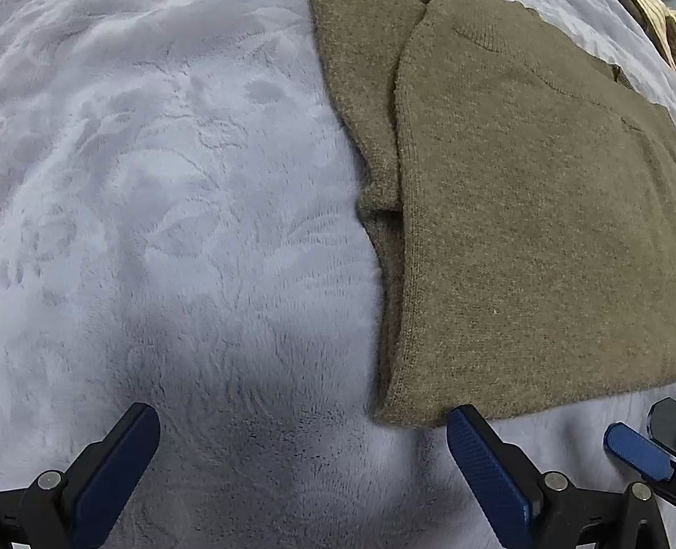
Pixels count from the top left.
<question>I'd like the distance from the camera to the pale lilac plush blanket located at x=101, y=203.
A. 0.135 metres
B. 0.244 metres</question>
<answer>A. 0.135 metres</answer>
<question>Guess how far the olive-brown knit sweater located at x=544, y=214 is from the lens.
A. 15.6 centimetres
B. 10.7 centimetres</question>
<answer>A. 15.6 centimetres</answer>
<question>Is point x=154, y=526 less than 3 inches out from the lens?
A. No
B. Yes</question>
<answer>A. No</answer>
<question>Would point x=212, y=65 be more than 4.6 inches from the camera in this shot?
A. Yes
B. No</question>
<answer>A. Yes</answer>
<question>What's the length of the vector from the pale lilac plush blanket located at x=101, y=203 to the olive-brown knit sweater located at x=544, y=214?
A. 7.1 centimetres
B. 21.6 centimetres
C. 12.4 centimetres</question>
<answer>B. 21.6 centimetres</answer>
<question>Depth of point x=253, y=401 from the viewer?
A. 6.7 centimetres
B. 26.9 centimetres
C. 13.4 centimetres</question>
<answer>C. 13.4 centimetres</answer>
